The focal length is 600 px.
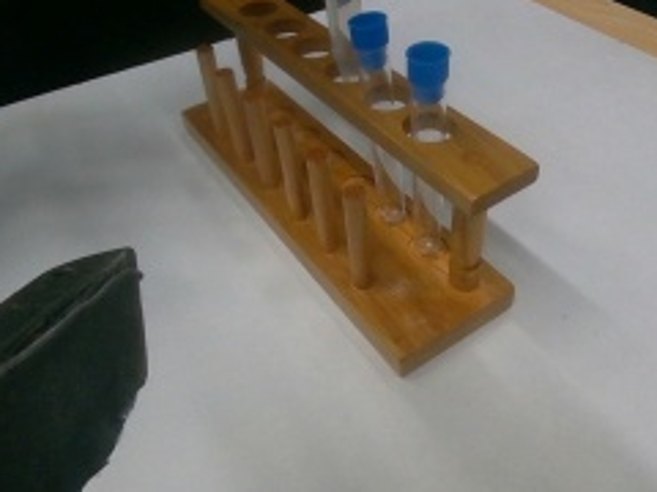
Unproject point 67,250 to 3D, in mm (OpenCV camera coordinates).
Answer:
(-142, 2, 336)

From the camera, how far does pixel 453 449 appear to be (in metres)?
0.23

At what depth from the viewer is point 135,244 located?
335mm

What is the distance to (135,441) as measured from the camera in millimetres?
250

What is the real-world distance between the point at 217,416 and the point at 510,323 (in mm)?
138

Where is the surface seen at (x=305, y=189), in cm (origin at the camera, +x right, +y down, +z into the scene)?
(-1.1, -2.9, 30.9)

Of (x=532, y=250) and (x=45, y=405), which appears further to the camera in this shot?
(x=532, y=250)

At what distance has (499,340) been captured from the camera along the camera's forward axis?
269 mm

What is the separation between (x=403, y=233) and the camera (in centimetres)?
30.2

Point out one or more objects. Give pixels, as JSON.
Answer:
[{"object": "wooden rack", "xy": [368, 203]}]

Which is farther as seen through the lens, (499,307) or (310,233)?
(310,233)

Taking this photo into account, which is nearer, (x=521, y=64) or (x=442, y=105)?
(x=442, y=105)

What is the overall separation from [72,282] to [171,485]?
18.3 centimetres

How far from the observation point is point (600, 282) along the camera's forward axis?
28.7 cm

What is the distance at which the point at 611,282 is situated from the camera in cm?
28.6

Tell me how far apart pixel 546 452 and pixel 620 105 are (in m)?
0.27

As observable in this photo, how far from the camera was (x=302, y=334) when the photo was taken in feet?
0.92

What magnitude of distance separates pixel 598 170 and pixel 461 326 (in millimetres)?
157
